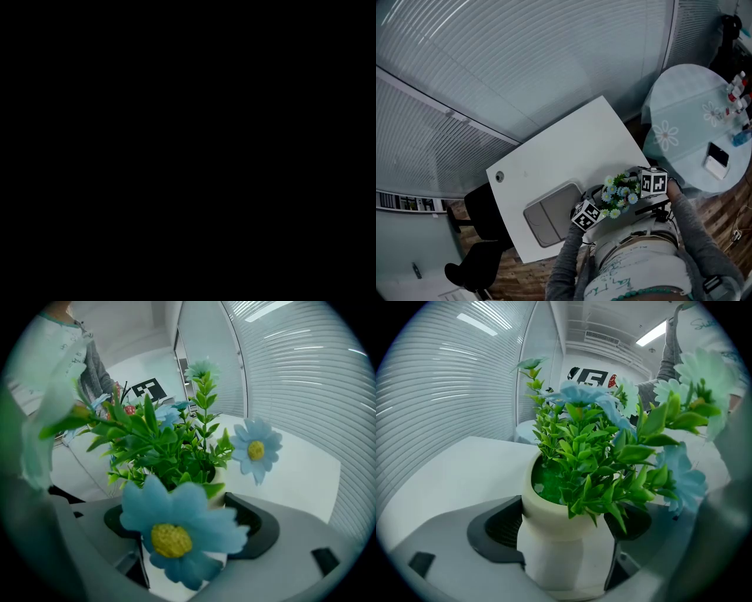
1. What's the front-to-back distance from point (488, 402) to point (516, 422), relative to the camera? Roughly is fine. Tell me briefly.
Around 0.36 metres, I think.
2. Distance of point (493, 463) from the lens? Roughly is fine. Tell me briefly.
Looks like 0.19 metres.
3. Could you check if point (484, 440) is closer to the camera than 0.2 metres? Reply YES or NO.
NO
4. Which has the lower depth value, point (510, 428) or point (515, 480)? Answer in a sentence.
The nearer one is point (515, 480).
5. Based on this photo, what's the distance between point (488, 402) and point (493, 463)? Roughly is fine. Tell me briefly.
0.50 metres
